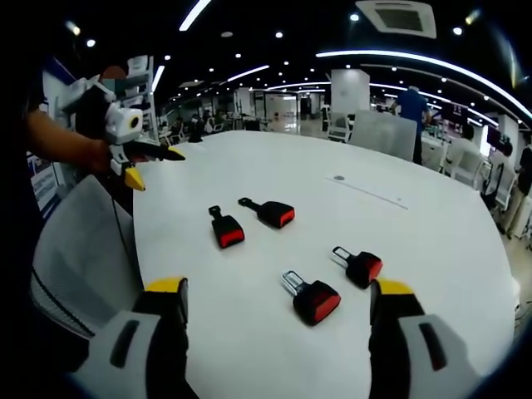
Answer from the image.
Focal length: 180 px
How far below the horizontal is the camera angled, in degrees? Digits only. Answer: 29
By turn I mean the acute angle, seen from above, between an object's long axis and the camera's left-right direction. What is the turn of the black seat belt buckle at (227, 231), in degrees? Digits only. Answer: 57
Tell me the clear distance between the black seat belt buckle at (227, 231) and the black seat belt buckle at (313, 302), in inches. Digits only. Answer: 4.1
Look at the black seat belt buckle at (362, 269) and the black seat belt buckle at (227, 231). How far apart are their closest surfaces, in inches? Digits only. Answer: 6.1
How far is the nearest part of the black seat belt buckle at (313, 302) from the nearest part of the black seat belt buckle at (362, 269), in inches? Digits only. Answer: 1.8
